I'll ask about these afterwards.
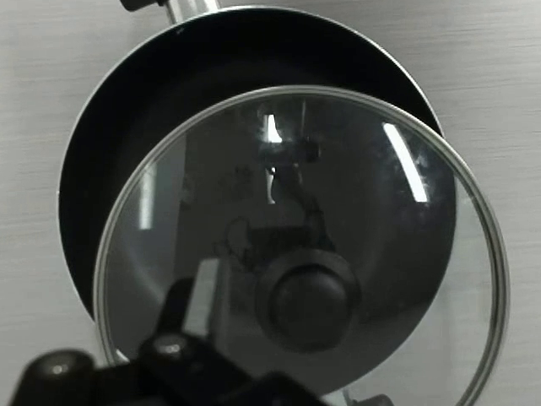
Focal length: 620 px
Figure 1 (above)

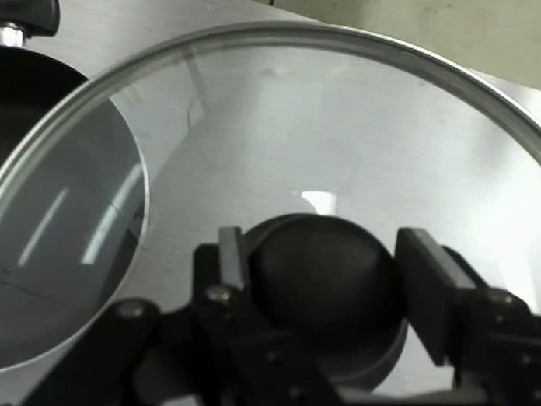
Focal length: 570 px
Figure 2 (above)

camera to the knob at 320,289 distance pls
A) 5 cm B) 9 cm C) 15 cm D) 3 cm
C
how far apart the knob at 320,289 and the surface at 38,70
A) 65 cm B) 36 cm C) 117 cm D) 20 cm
B
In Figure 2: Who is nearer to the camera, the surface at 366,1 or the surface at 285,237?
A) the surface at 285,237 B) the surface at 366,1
A
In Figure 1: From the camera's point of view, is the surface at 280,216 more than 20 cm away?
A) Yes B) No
A
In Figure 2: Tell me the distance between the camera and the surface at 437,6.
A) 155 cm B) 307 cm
A
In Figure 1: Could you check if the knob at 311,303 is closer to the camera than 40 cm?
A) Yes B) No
A
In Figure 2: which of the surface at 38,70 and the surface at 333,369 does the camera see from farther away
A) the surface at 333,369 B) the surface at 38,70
B
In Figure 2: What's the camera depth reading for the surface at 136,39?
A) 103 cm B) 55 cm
B
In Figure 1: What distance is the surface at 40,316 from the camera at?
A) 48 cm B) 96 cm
A
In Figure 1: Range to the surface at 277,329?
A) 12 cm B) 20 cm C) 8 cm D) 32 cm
D
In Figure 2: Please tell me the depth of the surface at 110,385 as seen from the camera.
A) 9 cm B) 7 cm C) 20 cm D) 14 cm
A
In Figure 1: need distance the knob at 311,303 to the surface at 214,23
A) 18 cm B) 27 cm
A
